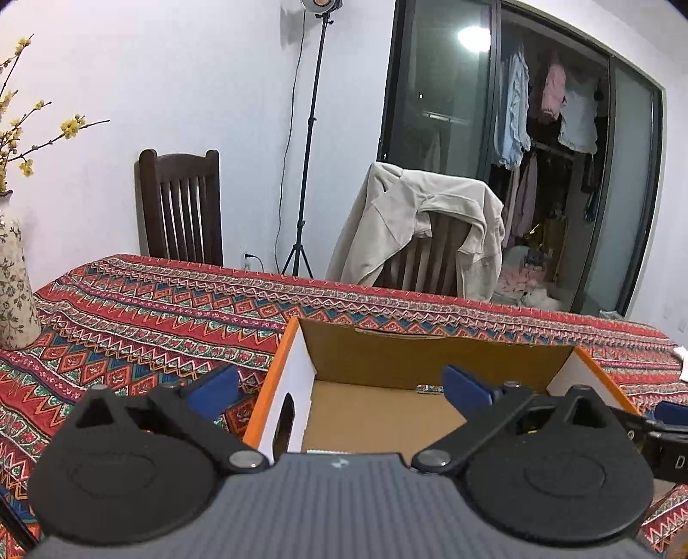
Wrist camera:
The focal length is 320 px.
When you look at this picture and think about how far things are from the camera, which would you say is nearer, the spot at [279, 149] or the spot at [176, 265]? the spot at [176, 265]
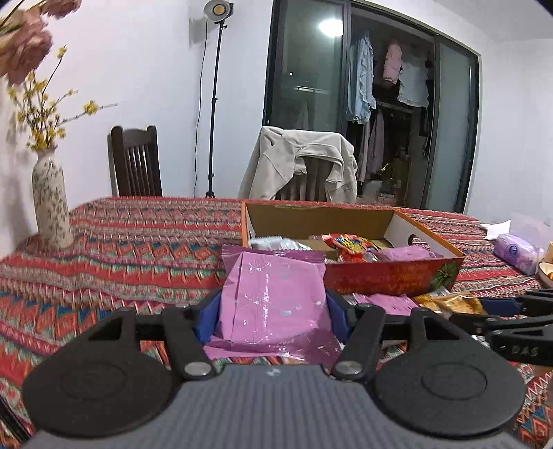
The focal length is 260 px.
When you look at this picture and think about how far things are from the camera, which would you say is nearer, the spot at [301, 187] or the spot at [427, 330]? the spot at [427, 330]
